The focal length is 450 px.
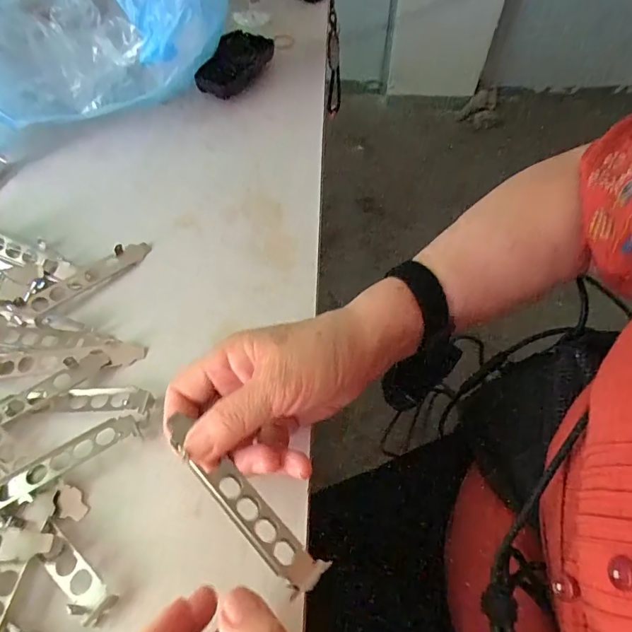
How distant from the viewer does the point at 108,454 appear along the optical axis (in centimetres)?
30.8

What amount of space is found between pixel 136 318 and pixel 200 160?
0.193 m

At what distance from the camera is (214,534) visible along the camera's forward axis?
0.286 m

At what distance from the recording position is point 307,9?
615 mm

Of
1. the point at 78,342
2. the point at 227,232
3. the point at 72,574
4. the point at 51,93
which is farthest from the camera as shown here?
the point at 51,93

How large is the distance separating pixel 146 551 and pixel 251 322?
17.6 centimetres

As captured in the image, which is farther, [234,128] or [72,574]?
[234,128]

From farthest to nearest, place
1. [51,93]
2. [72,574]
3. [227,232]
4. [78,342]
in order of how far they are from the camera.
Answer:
1. [51,93]
2. [227,232]
3. [78,342]
4. [72,574]

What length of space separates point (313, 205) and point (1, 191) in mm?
312

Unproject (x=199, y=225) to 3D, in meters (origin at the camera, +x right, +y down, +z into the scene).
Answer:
(-0.108, -0.084, 0.415)

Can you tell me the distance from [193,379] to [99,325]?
0.135m

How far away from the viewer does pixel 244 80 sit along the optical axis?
1.714ft

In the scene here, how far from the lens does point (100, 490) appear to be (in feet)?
0.983

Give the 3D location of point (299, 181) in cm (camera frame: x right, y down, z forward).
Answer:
(-1.7, -13.5, 44.6)

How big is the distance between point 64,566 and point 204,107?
0.455 metres

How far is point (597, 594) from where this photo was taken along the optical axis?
20.2 cm

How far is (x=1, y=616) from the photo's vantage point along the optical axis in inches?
10.13

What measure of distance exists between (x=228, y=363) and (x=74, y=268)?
207 millimetres

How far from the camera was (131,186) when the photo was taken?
17.68 inches

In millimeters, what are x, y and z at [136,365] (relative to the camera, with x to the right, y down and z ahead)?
(-140, 38, 348)

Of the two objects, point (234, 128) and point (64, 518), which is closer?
point (64, 518)

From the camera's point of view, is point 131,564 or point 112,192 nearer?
point 131,564

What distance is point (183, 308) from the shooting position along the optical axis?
37.3 cm
